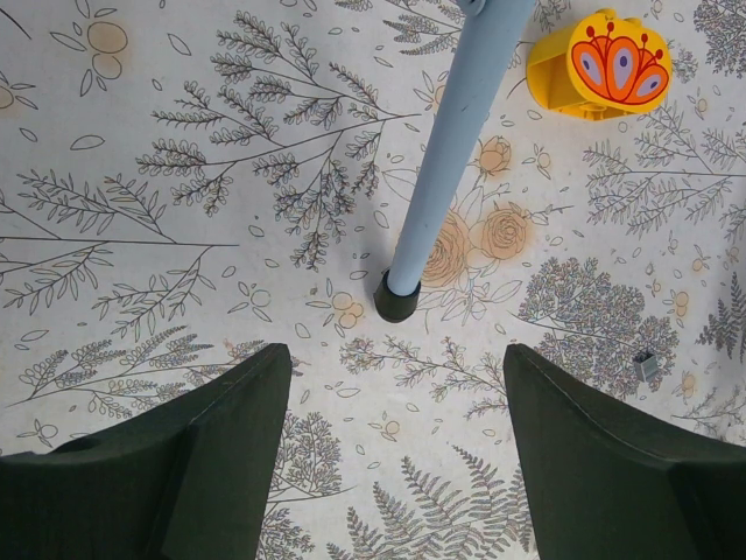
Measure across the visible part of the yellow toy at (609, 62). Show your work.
True span ≈ 6.8 cm
Opposite edges: (527, 77), (668, 53)
Apparent span = √((668 - 527)² + (77 - 53)²) = 143 px
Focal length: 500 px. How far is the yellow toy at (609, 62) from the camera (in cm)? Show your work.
Depth = focal length · true span / apparent span = 500 · 6.8 / 143 = 23.8 cm
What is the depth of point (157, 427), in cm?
8.2
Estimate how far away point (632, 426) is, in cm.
8.2
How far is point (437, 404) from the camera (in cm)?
26.4
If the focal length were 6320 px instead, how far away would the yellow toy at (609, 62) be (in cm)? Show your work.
Depth = focal length · true span / apparent span = 6320 · 6.8 / 143 = 300.5 cm
